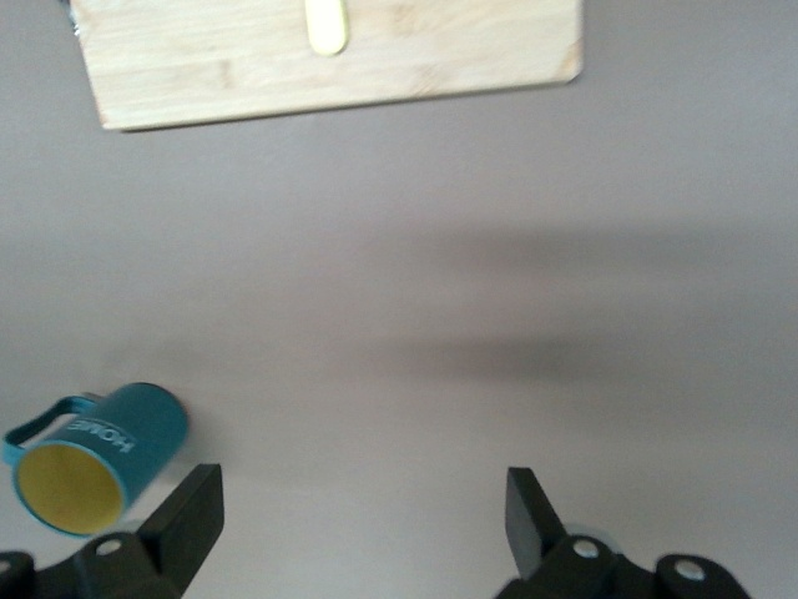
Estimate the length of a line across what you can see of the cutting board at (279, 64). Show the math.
Real size ≈ 33.3 cm
Edge pixels: (86, 64), (580, 64)
Apparent size = 580 - 86 = 494 px
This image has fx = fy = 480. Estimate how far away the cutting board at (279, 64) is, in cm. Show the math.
Distance from the camera = focal length × real size / apparent size = 480 × 33.3 / 494 = 32.4 cm
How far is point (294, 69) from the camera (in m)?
0.321
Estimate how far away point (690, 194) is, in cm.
33.8
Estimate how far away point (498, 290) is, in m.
0.369
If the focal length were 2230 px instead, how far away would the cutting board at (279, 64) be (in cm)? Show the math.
Distance from the camera = focal length × real size / apparent size = 2230 × 33.3 / 494 = 150.3 cm
